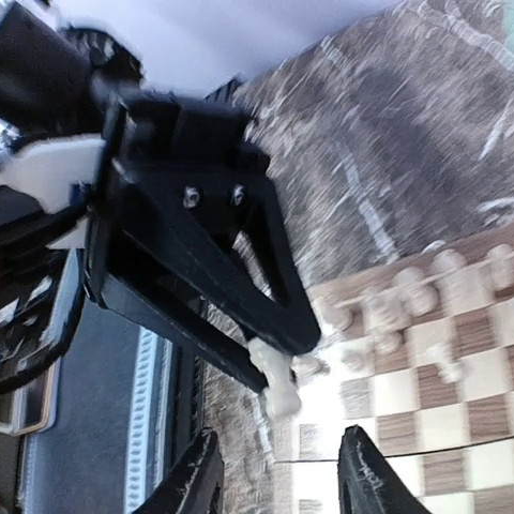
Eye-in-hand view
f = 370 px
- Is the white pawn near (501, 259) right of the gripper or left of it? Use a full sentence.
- For alignment with the white pawn near (501, 259), the direction of travel is right.
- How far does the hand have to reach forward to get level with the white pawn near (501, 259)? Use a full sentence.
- The fingertips would draw level with the white pawn near (501, 259) after a forward move of 13.9 centimetres.
